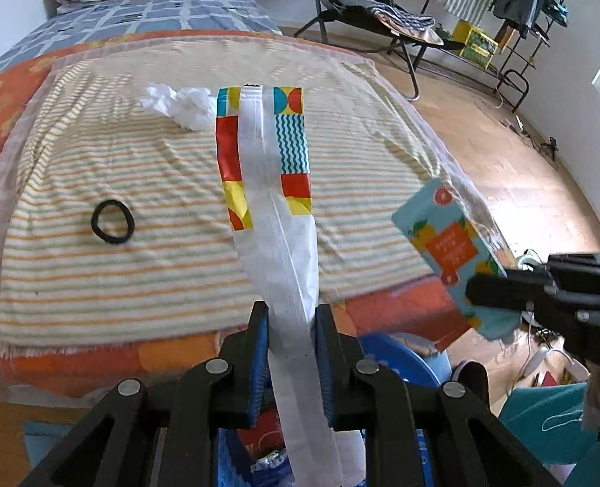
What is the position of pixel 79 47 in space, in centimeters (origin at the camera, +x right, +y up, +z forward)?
(-47.4, 42.6, 36.7)

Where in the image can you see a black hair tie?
[113, 222]

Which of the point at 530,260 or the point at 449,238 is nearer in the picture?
the point at 449,238

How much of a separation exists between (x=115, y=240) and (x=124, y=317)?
6.1 cm

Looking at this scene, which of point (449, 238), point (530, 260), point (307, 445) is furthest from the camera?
point (530, 260)

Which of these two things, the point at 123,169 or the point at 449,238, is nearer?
the point at 449,238

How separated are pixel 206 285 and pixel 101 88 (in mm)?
325

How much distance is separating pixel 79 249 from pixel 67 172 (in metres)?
0.095

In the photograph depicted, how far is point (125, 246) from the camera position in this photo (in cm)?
19.3

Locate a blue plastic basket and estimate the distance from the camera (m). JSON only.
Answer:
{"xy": [401, 360], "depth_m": 0.272}

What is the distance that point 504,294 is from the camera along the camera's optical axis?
0.403ft

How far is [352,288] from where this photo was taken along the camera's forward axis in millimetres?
228

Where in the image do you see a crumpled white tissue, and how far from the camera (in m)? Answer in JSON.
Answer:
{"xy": [180, 106], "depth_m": 0.250}

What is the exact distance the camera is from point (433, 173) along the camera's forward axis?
1.153 ft

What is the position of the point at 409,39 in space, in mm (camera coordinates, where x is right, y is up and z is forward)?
(442, 804, 869)

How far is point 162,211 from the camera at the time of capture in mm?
215

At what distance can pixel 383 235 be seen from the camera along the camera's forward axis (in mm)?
269

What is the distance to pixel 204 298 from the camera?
19.4 centimetres

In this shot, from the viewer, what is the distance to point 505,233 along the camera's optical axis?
2.861 feet

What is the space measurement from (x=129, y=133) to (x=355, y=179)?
0.249 meters
